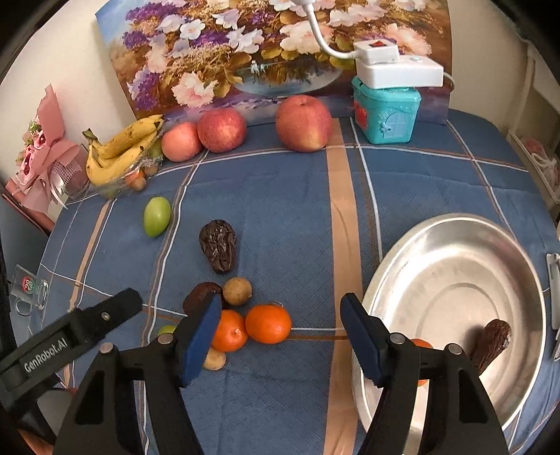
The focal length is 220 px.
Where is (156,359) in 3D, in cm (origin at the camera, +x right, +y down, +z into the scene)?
(-4.5, 4.4, 6.1)

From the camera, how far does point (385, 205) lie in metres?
0.199

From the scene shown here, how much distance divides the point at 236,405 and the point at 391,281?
0.559ft

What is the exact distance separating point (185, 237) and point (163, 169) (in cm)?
17.4

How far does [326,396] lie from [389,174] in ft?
0.778

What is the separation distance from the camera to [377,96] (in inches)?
7.51

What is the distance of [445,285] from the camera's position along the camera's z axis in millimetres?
155

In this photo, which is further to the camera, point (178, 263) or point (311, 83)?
point (311, 83)

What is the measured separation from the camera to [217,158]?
302mm

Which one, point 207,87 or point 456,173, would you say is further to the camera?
point 207,87

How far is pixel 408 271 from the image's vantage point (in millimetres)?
164

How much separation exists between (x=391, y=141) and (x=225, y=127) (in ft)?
0.769

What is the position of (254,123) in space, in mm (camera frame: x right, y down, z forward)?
(-42, -202, 328)

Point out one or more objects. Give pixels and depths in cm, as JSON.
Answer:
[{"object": "wrinkled dark date", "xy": [219, 245], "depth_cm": 20.2}, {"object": "worktop", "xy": [280, 210], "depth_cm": 22.5}, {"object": "round metal tray", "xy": [455, 245], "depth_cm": 16.0}]

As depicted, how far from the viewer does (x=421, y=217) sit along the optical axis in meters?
0.183

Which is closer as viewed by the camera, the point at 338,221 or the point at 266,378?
the point at 266,378

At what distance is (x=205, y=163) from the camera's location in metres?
0.300

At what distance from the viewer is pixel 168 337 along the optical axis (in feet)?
0.238
